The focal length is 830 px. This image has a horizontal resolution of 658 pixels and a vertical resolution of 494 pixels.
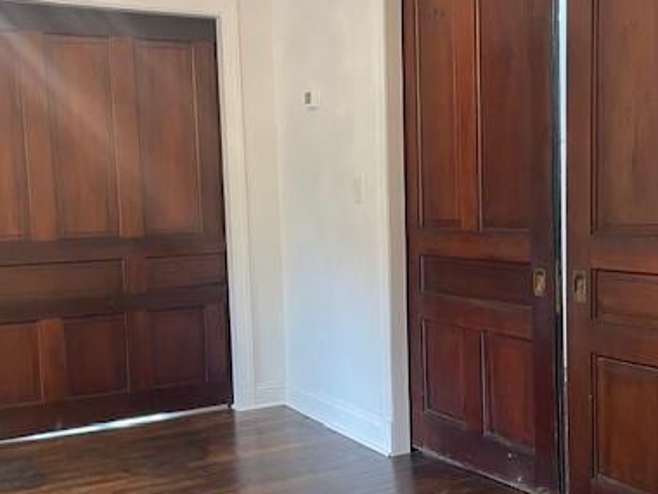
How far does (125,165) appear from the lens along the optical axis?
4.39m

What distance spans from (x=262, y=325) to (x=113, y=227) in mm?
981

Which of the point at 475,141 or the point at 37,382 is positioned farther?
the point at 37,382

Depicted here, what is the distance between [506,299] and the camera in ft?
10.6

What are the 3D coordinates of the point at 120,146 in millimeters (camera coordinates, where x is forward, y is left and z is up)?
(4373, 1093, 524)

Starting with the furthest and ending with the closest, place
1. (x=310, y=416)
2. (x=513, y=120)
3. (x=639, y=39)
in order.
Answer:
(x=310, y=416)
(x=513, y=120)
(x=639, y=39)

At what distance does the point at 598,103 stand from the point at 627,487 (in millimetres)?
1279

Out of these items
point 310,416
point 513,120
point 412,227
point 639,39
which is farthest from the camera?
point 310,416

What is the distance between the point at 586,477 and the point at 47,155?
9.71ft

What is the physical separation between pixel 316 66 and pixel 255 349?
1.59m

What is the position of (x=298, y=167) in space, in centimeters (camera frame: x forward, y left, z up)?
(442, 16, 42)

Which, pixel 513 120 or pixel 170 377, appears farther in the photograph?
pixel 170 377

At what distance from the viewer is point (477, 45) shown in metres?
3.27

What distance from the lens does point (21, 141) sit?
416 cm

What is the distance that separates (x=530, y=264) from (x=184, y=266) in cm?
213

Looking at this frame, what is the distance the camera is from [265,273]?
15.3 feet

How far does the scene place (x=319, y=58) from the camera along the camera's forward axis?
4160 mm

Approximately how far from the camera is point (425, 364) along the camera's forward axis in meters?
3.71

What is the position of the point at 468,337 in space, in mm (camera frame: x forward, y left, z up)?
(3443, -580, -376)

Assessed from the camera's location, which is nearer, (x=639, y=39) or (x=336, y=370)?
(x=639, y=39)

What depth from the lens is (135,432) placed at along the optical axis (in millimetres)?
4221

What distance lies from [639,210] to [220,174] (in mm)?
2549

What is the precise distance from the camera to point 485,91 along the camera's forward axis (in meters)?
3.24
